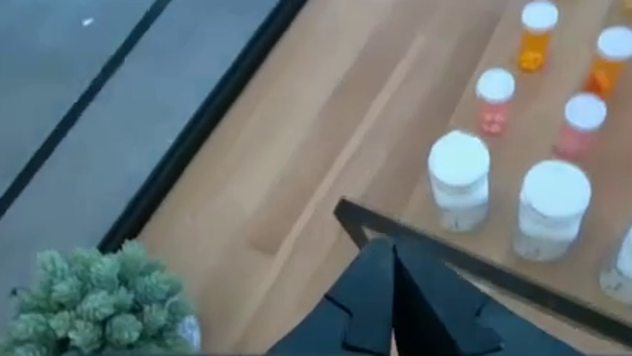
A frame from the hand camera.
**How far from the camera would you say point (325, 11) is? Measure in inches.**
About 22.9 in from the camera.

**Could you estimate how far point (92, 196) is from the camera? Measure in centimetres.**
Point (92, 196) sits about 168.0 cm away.

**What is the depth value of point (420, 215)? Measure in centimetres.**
That's 39.6 cm.

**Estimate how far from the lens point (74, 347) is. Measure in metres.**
That's 0.341 m.

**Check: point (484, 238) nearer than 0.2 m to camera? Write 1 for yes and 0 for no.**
0

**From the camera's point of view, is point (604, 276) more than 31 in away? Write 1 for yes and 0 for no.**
0

